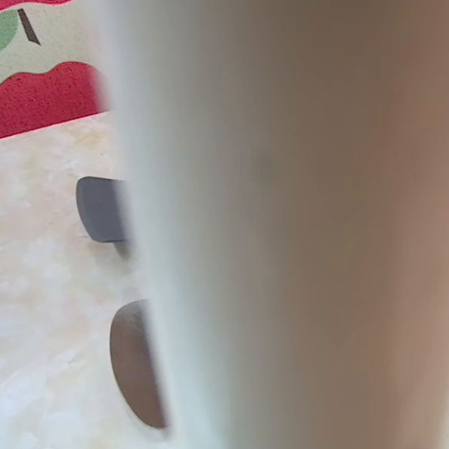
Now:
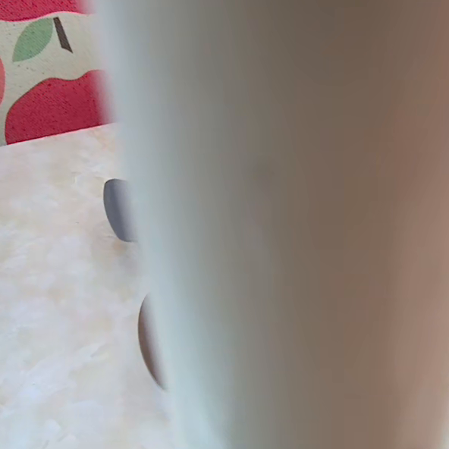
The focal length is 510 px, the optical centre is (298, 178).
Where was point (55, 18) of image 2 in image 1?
[20, 10]
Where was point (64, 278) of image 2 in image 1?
[38, 283]
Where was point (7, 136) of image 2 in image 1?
out of view
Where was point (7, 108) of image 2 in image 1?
out of view
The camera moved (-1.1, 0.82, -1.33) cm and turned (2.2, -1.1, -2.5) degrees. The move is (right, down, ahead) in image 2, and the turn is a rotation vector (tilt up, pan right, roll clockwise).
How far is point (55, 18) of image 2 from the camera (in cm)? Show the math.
Match in image 1: (20, 10)
Lens distortion: small, but non-square pixels can throw off triangulation
Depth ~ 64.0 cm
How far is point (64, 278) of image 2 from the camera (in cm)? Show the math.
Match in image 1: (38, 283)
Lens distortion: small, but non-square pixels can throw off triangulation
Depth ~ 44.7 cm
